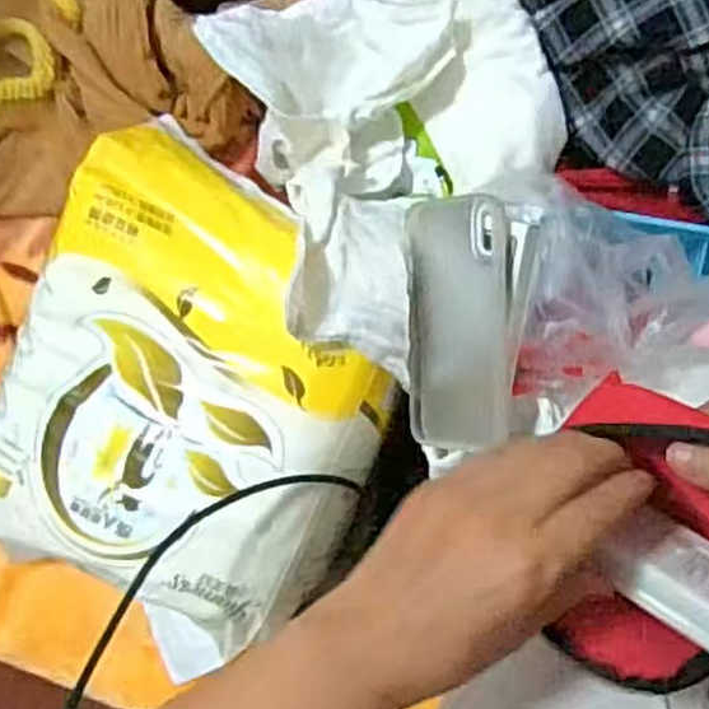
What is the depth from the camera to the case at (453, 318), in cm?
56.7
